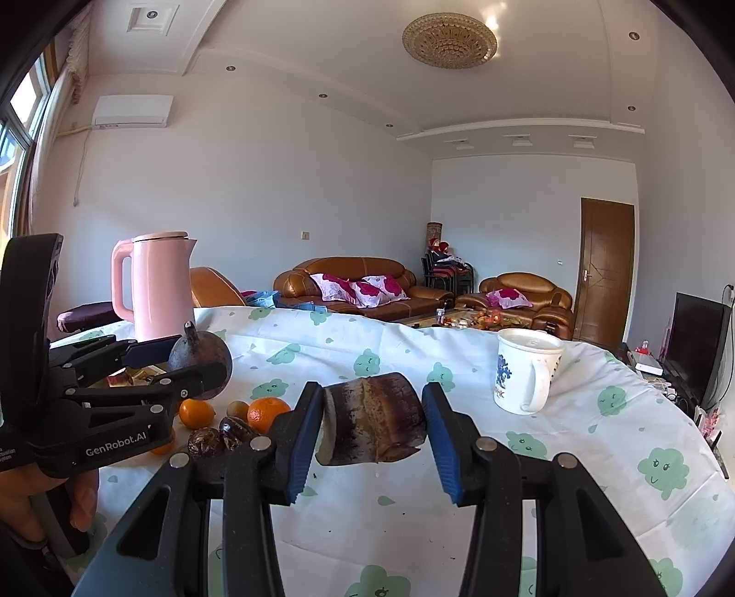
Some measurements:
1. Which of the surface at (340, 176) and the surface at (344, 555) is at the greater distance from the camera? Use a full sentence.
Between the surface at (344, 555) and the surface at (340, 176), the one that lies farther from the camera is the surface at (340, 176).
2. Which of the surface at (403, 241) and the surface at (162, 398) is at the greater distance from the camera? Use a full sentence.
Between the surface at (162, 398) and the surface at (403, 241), the one that lies farther from the camera is the surface at (403, 241).
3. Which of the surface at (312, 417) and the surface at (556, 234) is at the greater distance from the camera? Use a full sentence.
Between the surface at (556, 234) and the surface at (312, 417), the one that lies farther from the camera is the surface at (556, 234).
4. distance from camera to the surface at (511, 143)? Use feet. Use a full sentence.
From the viewpoint of this photo, the surface at (511, 143) is 10.4 ft away.
